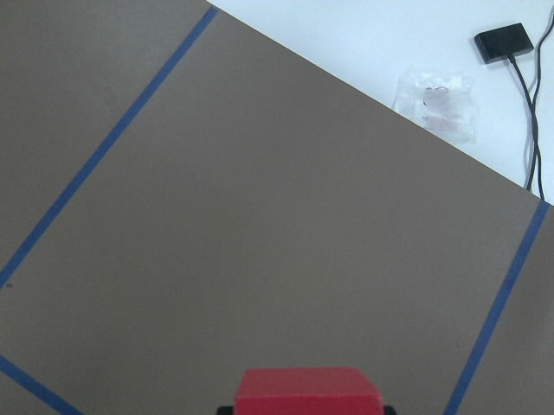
Operator: What's the distance between point (436, 325) and point (312, 162)? [centimeters]
Robot: ~19.7 cm
Operator: Find the depth of point (228, 323). [centimeters]
Robot: ~37.0 cm
Operator: How far is point (219, 79) away from point (48, 220)? [centimeters]
Robot: ~22.4 cm
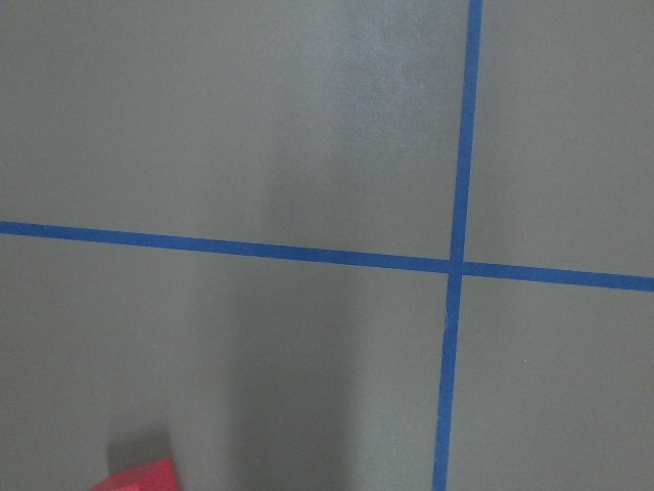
Operator: What's the distance between point (204, 213) and point (595, 122)? [centimeters]
Robot: ~30.3 cm
Operator: Find the depth of point (494, 243). [centimeters]
Robot: ~35.0 cm
Operator: How far is point (456, 284) away from point (410, 59)? [centimeters]
Robot: ~17.6 cm
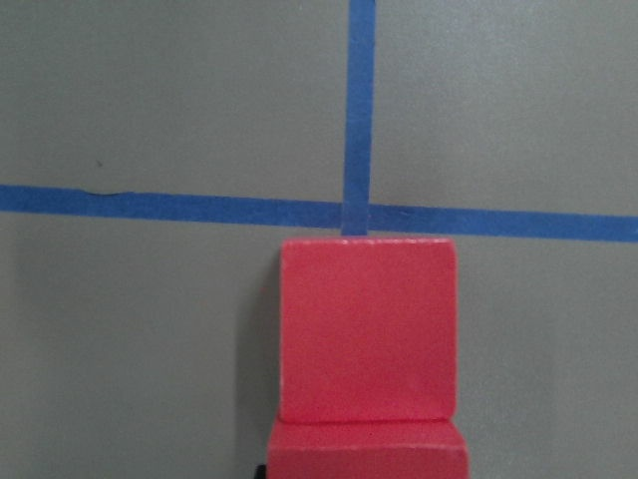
Operator: What's the distance between point (181, 331) and point (528, 231)? [centimeters]
Robot: ~13.9 cm
Operator: Find the depth of point (134, 17). [centimeters]
Robot: ~17.3 cm
Operator: How far is point (331, 192) away from point (107, 206)? [centimeters]
Robot: ~8.6 cm
